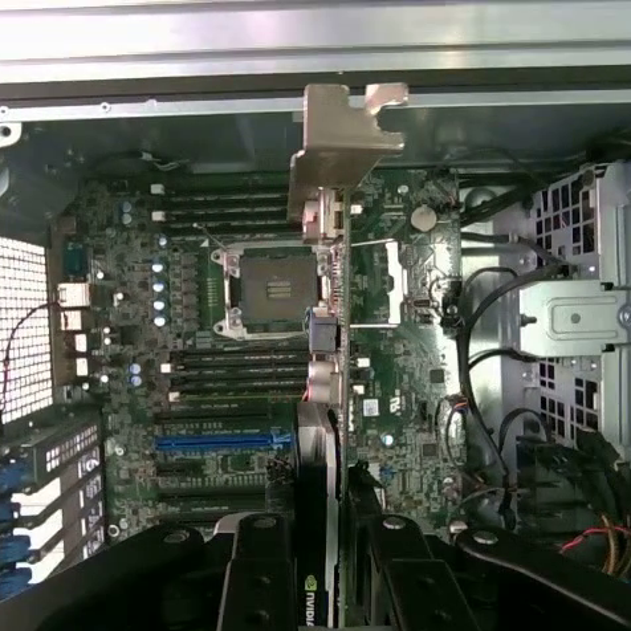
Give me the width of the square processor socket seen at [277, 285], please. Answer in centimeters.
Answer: ~5.9 centimeters
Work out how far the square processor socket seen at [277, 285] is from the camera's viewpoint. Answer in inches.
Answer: ~15.9 inches
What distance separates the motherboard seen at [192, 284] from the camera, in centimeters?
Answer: ~40.1 centimeters
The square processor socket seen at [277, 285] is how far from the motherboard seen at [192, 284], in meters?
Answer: ~0.065 meters
